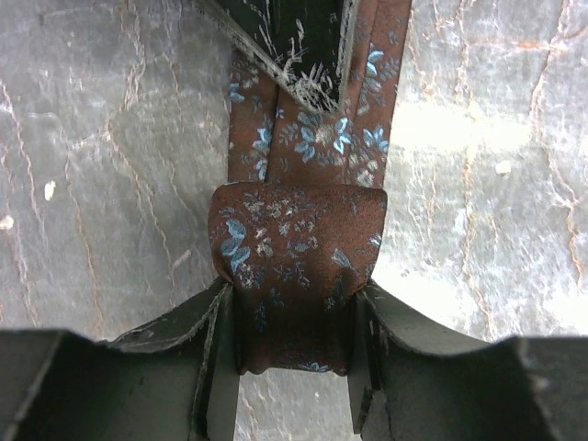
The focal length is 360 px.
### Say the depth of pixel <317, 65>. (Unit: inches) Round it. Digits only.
5

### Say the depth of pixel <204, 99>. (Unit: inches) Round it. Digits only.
6

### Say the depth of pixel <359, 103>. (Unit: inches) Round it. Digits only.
6

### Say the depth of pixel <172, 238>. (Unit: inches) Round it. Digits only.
6

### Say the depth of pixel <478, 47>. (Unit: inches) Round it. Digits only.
6

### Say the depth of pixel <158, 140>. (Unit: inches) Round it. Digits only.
6

